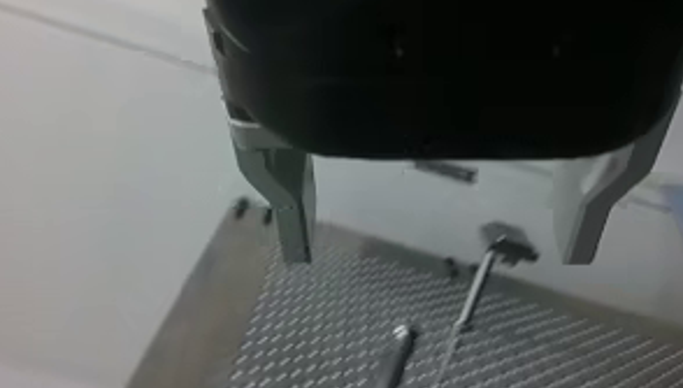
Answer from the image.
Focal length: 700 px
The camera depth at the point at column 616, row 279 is 4.2 feet.
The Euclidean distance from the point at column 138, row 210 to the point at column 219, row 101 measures 0.8 feet.
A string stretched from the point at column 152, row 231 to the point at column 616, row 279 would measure 2.8 feet.
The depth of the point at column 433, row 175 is 4.1 feet.
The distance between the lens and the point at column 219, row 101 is 4.0 feet.
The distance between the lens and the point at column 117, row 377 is 4.7 feet.
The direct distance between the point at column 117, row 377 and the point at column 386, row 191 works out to 2.2 feet.
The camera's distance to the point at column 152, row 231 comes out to 4.3 feet.
